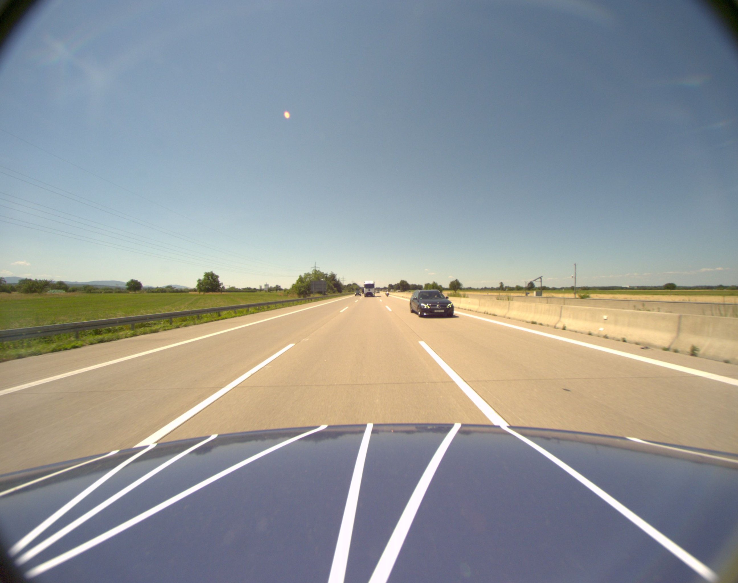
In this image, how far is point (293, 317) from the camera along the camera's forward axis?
17.0 metres

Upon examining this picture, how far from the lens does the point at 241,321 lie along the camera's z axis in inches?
610

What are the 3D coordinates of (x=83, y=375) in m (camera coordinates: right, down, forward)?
(-6.31, 1.77, 5.71)

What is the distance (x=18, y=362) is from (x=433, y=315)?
1578 centimetres

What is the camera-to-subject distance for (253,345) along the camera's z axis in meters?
8.40

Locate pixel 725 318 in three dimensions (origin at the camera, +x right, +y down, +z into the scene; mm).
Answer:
(8969, 599, 6547)

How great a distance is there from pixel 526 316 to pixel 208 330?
14.5m

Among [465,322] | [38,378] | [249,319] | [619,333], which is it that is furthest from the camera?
[249,319]

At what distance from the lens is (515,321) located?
11810mm

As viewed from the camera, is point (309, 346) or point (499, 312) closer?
point (309, 346)

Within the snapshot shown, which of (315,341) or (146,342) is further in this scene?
(146,342)

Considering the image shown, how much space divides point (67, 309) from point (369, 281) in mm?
52017

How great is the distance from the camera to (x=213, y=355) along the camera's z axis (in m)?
7.07

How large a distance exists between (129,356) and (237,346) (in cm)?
275

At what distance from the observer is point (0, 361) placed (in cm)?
660

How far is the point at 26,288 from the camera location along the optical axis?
253 feet

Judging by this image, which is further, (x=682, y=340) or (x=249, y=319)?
(x=249, y=319)

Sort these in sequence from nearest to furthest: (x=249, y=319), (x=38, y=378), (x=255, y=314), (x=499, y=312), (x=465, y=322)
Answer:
(x=38, y=378) < (x=465, y=322) < (x=499, y=312) < (x=249, y=319) < (x=255, y=314)

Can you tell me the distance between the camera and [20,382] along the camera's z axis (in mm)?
5281

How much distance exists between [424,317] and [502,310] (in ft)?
13.1

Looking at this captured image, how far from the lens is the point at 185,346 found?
8.51 metres

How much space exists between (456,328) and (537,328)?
3028 millimetres

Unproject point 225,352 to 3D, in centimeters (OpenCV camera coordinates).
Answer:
(-414, 166, 740)
